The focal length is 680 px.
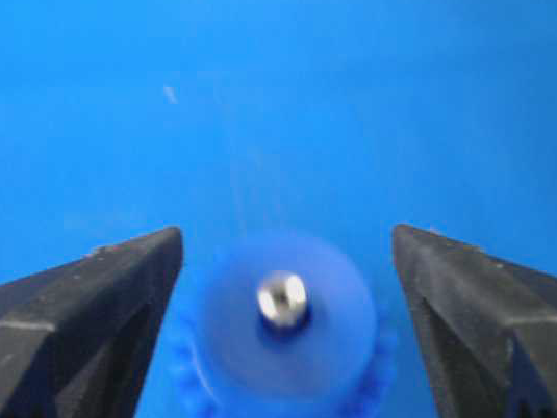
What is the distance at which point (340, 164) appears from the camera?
0.254m

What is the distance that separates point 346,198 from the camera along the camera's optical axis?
0.806 feet

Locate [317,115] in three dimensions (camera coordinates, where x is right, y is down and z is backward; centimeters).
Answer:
(1.5, -3.7, -26.8)

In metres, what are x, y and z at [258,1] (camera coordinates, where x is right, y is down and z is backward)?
(-0.009, -0.093, -0.305)

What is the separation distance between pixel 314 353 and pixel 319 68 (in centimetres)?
14.9

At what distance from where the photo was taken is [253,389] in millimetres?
163

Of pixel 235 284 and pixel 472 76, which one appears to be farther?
pixel 472 76

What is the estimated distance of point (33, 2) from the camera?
298 millimetres

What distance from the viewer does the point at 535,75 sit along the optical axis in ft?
0.934

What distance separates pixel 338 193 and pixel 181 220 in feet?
0.189

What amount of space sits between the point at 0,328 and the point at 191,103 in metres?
0.191

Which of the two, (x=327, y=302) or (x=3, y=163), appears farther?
(x=3, y=163)

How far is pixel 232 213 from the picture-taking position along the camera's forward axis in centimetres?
24.0

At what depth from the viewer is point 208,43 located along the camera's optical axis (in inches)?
11.35

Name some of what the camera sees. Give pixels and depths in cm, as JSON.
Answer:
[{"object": "blue hub", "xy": [318, 354], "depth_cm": 16.8}]

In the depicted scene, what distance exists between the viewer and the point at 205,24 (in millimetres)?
295

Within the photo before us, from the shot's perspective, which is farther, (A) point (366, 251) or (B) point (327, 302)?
(A) point (366, 251)

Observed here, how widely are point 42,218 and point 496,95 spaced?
184mm
